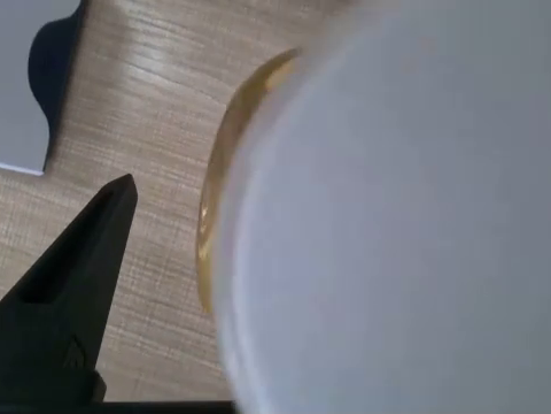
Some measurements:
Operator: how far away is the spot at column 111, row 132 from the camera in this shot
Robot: About 18.9 cm from the camera.
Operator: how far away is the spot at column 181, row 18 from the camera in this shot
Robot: About 19.0 cm from the camera.
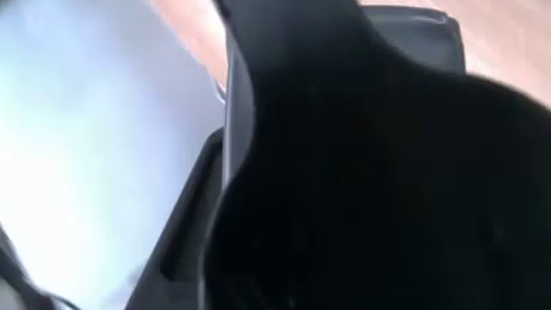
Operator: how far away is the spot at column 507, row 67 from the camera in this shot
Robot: About 40.0 cm from the camera.
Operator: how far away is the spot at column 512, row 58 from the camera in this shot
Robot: About 40.3 cm from the camera.
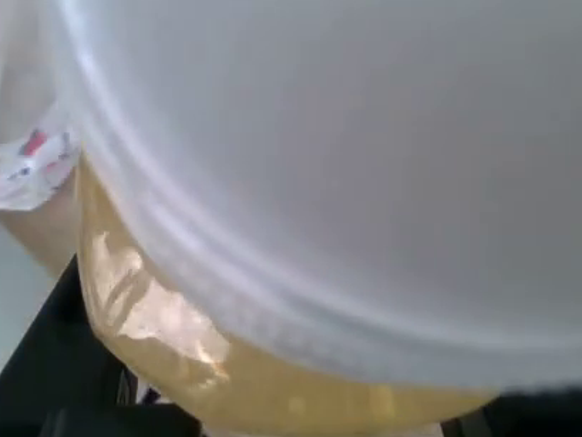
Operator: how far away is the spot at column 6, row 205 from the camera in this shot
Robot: About 36.8 cm from the camera.
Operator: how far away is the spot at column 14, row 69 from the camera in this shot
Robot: About 41.0 cm from the camera.
